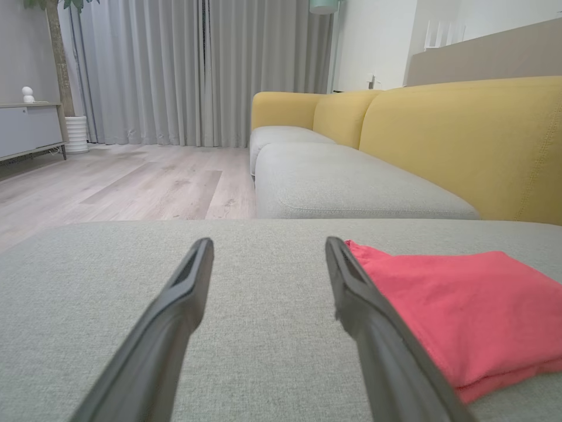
<question>The garment at [478, 305] or point [40, 31]: which one is nearer the camera?</question>
<answer>the garment at [478, 305]</answer>
<question>Point [398, 82] or point [306, 60]: which one is nearer the camera?</question>
<answer>point [398, 82]</answer>
<question>Point [267, 32] or point [71, 131]: which one is nearer the camera?</question>
<answer>point [71, 131]</answer>
